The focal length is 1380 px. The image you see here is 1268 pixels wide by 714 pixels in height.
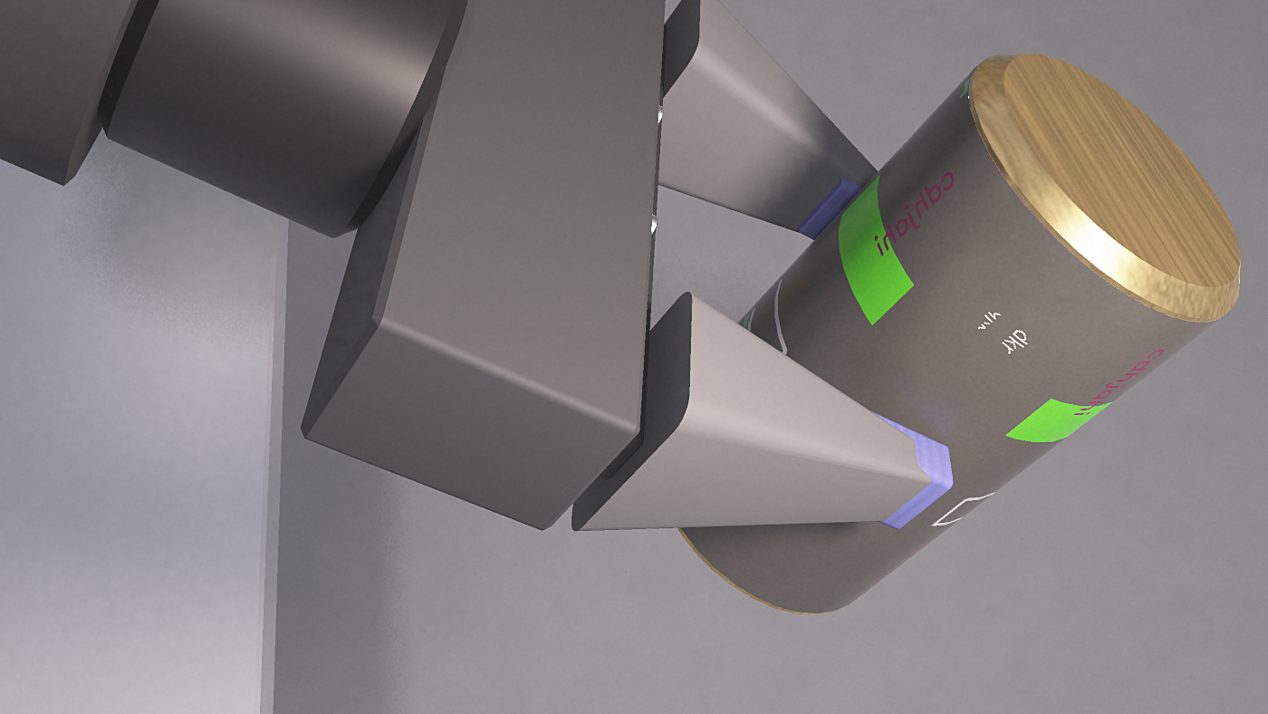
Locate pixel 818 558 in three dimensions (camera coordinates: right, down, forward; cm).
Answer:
(4.0, 4.4, 29.8)

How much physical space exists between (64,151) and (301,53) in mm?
41

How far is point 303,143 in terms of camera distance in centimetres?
23.0

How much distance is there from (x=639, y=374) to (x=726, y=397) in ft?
0.051

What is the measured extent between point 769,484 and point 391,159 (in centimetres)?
8.6

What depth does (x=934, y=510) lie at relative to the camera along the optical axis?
0.286 metres

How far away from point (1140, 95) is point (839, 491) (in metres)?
1.507

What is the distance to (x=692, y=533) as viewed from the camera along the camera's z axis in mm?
308

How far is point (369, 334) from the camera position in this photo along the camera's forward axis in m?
0.202

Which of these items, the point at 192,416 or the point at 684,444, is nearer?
the point at 684,444

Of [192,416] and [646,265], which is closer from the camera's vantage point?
[646,265]

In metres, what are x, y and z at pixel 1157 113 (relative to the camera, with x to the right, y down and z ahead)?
(0.607, -0.282, 1.601)

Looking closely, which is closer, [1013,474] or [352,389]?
[352,389]

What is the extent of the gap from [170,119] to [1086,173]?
0.159 m

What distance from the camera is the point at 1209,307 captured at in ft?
0.813

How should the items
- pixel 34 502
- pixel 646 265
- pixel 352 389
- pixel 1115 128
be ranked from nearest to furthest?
1. pixel 352 389
2. pixel 646 265
3. pixel 1115 128
4. pixel 34 502

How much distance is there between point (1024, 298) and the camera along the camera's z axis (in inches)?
9.65

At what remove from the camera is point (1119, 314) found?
24.2 cm

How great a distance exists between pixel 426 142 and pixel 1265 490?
132.1 centimetres

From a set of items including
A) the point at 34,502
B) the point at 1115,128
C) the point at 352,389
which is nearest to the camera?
the point at 352,389

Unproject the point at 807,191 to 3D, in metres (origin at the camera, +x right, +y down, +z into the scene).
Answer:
(0.039, -0.037, 0.313)

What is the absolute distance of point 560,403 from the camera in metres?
0.210

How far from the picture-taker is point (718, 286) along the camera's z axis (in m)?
1.467
